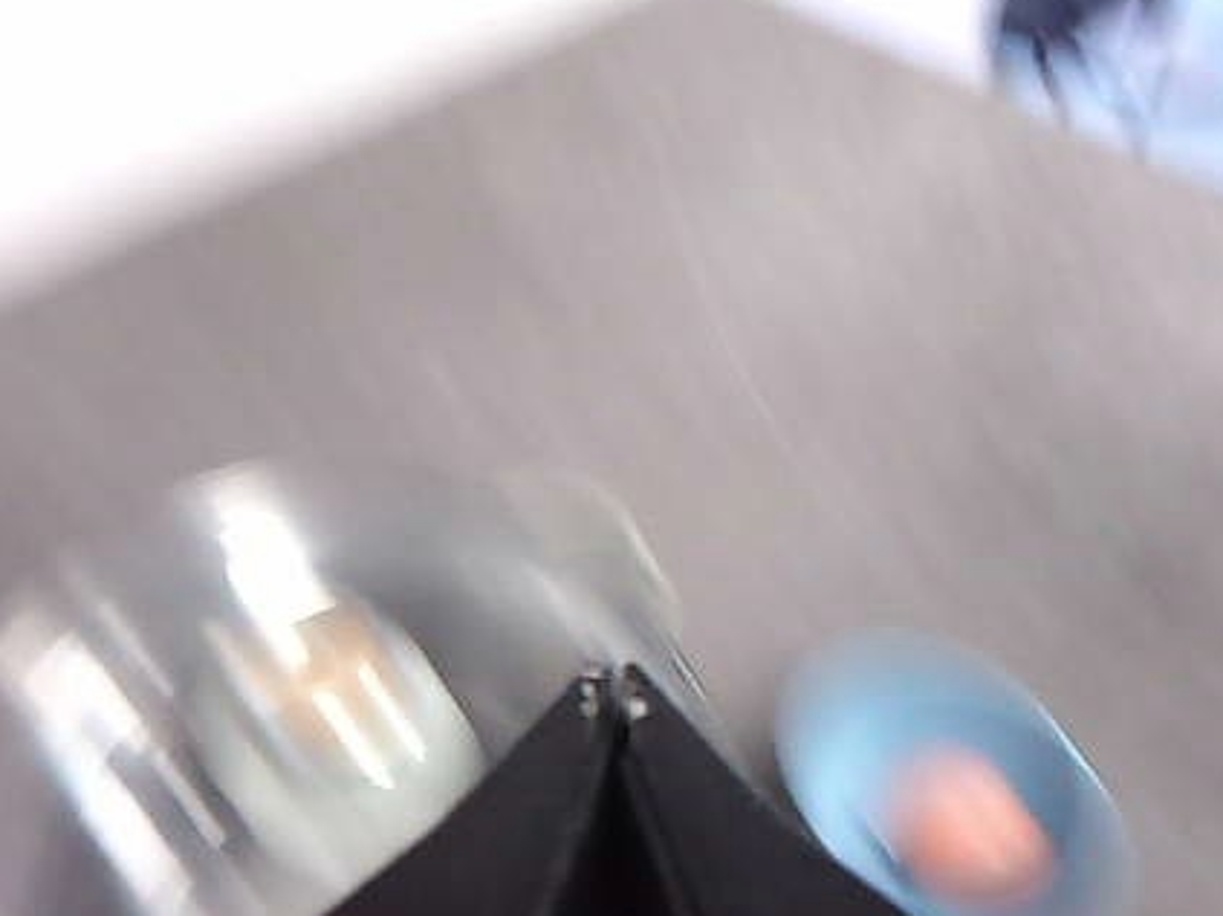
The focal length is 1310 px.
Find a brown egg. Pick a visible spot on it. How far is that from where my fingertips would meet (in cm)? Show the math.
Where the fingertips would meet: pixel (609, 708), depth ≈ 13.3 cm
Brown egg: pixel (967, 833), depth ≈ 51.7 cm
Forward = object depth − fingertip depth = 51.7 − 13.3 = 38.4 cm
Right of the fingertips ≈ 14.0 cm
Down from the fingertips ≈ 12.6 cm
Total distance = √(forward² + right² + down²) = √(38.4² + 14.0² + 12.6²) = 42.8 cm
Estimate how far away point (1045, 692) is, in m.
0.595
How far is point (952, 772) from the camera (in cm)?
53.6
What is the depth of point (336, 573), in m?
0.484
